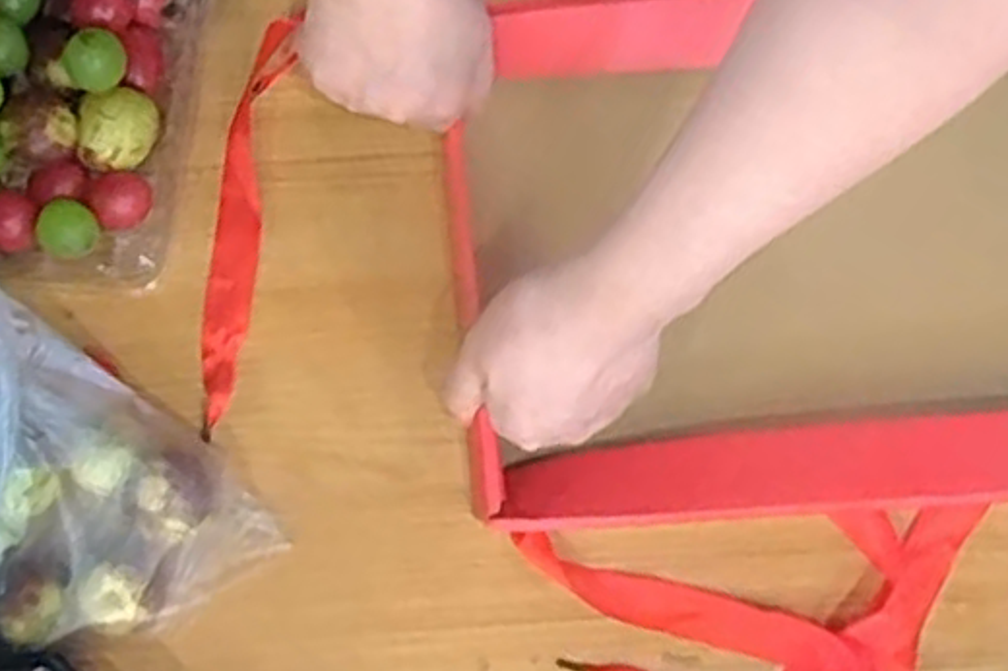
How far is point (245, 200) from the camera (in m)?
0.56
